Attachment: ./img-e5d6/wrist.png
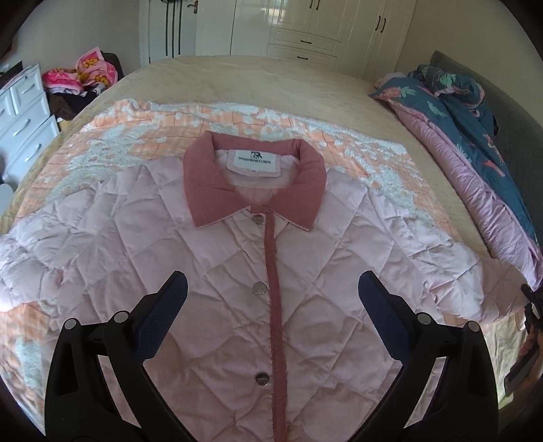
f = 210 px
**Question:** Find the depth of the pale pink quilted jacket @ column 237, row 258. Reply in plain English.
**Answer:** The pale pink quilted jacket @ column 237, row 258 sits about 0.242 metres away.

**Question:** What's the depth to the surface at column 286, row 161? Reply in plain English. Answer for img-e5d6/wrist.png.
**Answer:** The camera is 0.361 metres from the surface at column 286, row 161.

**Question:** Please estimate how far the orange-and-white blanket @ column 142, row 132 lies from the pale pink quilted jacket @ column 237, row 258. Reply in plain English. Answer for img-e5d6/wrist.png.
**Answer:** Straight line: 0.393 metres.

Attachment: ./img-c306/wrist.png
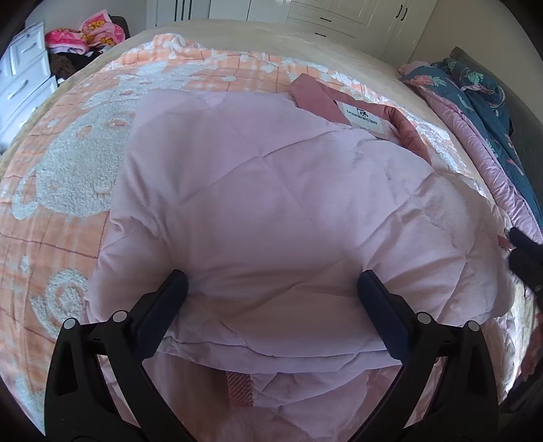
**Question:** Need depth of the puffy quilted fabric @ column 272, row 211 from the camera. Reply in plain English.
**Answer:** 0.110 metres or so.

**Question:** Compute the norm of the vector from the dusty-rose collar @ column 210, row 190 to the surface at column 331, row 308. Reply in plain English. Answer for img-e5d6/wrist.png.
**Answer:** Just about 0.217 metres.

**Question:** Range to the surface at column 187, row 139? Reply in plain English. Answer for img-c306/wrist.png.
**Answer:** It's roughly 0.118 metres from the lens.

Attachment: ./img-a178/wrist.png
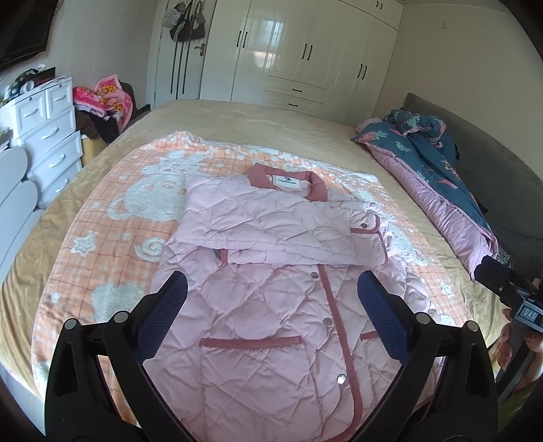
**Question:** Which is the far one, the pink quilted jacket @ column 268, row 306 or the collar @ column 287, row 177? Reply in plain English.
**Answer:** It's the collar.

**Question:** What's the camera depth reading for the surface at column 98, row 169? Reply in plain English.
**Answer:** Its depth is about 0.499 metres.

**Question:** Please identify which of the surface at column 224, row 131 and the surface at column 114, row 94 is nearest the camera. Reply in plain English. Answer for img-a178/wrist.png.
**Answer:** The closer one is the surface at column 224, row 131.

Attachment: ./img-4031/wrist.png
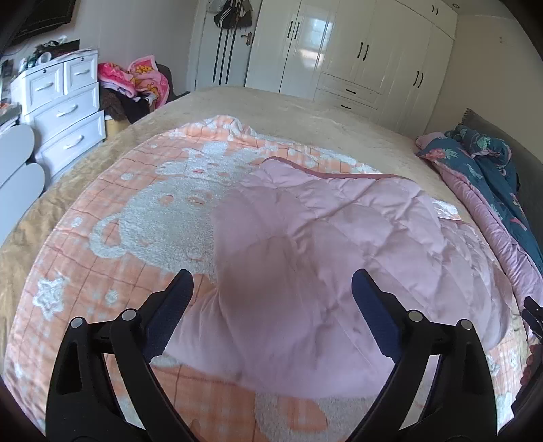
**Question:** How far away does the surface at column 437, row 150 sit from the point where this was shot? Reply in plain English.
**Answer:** About 0.879 metres.

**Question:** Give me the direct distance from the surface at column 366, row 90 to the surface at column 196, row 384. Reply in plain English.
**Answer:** ~2.718 metres

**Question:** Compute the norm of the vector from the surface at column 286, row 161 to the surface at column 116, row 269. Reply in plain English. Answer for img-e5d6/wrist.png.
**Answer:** About 0.315 metres apart.

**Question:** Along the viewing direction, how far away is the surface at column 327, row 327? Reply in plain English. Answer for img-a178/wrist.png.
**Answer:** Approximately 0.295 metres.

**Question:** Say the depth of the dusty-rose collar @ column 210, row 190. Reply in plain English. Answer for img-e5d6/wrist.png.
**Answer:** About 0.280 metres from the camera.

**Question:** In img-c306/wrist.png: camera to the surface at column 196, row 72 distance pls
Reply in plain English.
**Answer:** 0.291 metres from the camera.

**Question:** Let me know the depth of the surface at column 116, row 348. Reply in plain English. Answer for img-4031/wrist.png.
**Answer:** It's 0.044 metres away.

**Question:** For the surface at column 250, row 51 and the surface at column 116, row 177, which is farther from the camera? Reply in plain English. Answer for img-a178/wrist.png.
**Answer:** That's the surface at column 250, row 51.

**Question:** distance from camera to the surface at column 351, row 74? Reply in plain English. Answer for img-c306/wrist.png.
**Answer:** It's roughly 0.508 metres from the lens.

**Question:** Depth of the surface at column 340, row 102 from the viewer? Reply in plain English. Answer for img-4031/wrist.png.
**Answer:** 2.107 metres, roughly.

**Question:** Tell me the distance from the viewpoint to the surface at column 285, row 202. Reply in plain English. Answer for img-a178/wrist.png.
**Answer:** Estimated at 0.448 metres.

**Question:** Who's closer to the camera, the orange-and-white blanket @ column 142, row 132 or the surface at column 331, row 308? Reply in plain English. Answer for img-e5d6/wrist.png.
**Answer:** The surface at column 331, row 308 is in front.

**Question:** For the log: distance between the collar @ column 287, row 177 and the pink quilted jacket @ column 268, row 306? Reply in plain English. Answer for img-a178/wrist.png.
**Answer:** The distance is about 0.417 metres.

